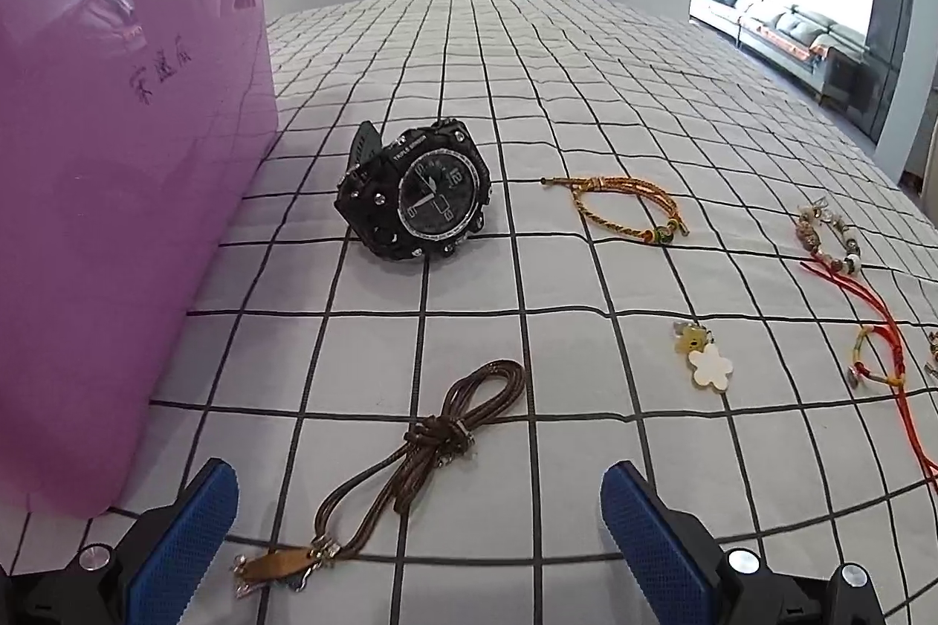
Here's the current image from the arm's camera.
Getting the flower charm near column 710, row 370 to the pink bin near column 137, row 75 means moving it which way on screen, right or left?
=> Left.
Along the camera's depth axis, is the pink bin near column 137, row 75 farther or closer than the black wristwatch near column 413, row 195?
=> Closer.
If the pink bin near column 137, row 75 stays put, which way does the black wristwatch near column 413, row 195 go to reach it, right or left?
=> Left.
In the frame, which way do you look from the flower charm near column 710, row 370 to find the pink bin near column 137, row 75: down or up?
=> Up.
